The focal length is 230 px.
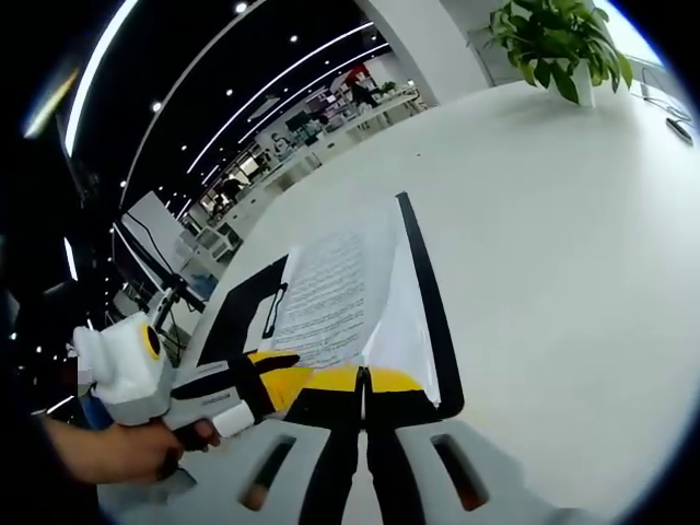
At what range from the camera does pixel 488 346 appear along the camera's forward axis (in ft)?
0.447

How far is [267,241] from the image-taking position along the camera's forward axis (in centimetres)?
62.0

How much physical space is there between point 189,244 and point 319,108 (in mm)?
3773

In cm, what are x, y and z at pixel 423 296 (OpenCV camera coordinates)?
(5.7, 2.6, 19.7)

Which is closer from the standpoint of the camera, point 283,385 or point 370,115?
point 283,385

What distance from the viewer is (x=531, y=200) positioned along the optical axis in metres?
0.193

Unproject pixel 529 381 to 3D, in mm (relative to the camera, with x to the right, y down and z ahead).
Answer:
(106, 71, 102)

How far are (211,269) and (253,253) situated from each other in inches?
121.89

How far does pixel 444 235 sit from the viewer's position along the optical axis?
237 mm

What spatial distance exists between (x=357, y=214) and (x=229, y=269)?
0.553 metres

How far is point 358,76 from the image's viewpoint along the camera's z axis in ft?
15.331

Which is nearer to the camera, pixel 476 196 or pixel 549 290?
pixel 549 290

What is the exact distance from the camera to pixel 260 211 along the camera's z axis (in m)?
2.488

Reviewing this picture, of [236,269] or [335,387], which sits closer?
[335,387]

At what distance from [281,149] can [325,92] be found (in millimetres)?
1921

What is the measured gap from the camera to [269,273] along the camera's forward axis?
0.440m

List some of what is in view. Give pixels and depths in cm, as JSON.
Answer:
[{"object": "top page", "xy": [399, 317], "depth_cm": 18.1}]

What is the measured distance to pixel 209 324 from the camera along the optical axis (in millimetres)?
476
